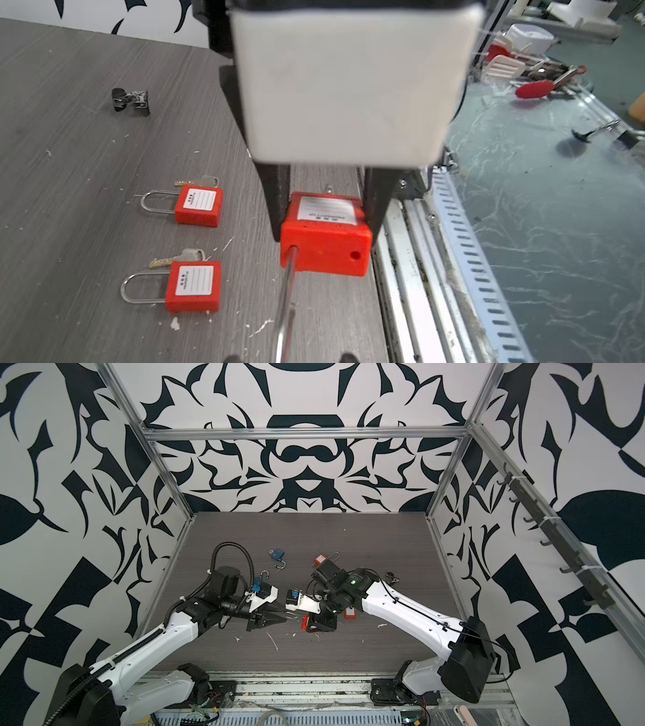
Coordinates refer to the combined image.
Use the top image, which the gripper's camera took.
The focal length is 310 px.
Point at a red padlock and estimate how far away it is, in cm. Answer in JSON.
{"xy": [326, 251], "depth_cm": 13.2}
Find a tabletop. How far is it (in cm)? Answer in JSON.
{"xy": [24, 171], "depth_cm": 36.0}
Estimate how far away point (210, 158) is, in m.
0.41
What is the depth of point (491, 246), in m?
0.37
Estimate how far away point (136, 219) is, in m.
0.34
